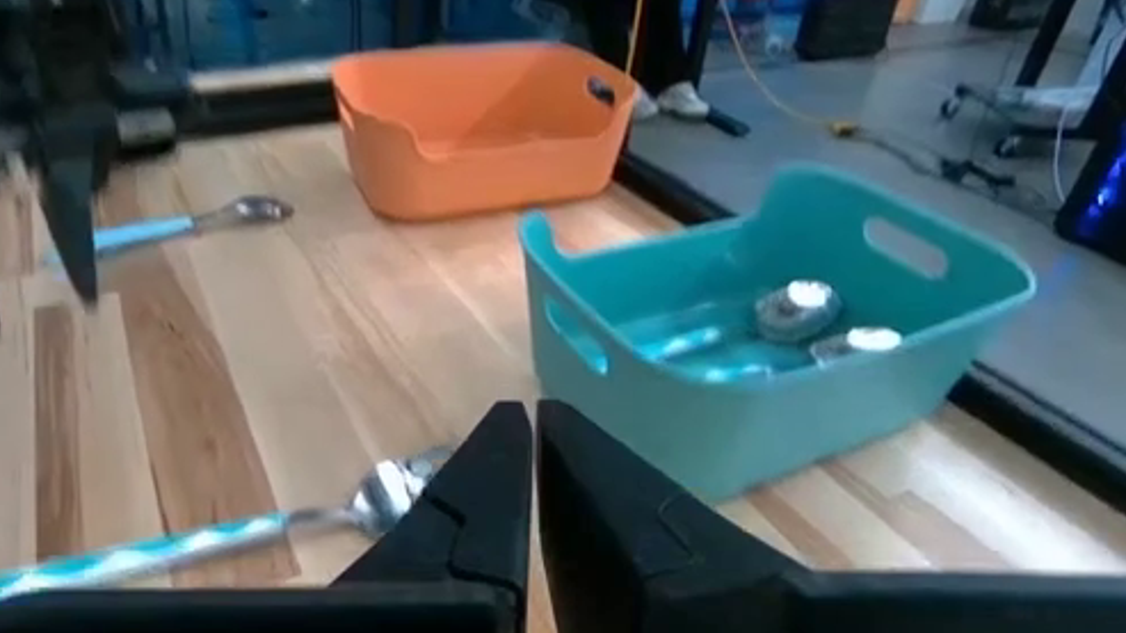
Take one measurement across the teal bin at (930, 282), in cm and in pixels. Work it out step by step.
Actual span ≈ 21.4 cm
Edge pixels: (536, 373), (1033, 283)
Span in pixels = sqrt((1033 - 536)^2 + (373 - 283)^2) = 505 px
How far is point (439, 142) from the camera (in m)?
0.61
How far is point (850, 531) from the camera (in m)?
0.30
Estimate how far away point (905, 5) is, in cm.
473.8
